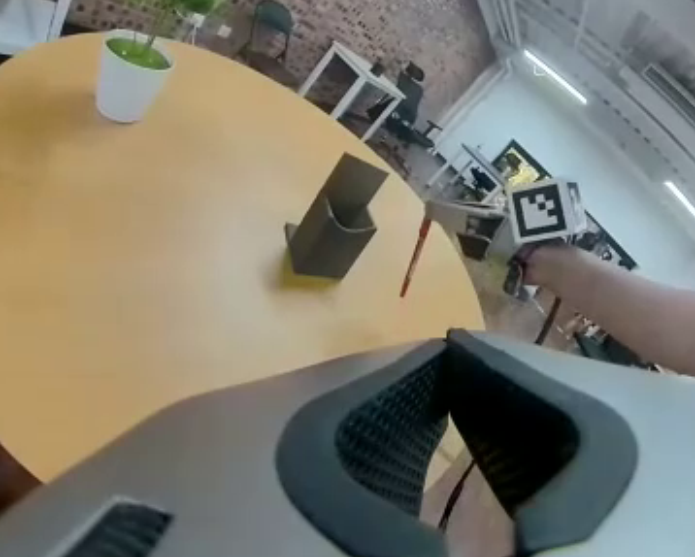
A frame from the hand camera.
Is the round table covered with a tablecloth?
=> No, it's bare.
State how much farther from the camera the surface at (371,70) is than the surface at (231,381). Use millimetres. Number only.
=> 1788
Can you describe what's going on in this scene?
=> A round, light wooden table holds a potted plant and a dark grey holder, while a person's arm reaches in from the right with a gripping tool that holds a thin red item. Behind it is a room with a brick wall, white tables, chairs and bright ceiling lights. The dark-edged jaws of a gripper fill the bottom of the view.
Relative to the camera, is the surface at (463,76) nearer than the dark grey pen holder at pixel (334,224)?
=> No
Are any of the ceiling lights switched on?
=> Yes, they are.
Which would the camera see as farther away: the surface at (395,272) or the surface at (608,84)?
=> surface at (608,84)
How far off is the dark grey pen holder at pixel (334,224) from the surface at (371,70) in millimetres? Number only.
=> 2366
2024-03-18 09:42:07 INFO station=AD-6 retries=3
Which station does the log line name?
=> AD-6
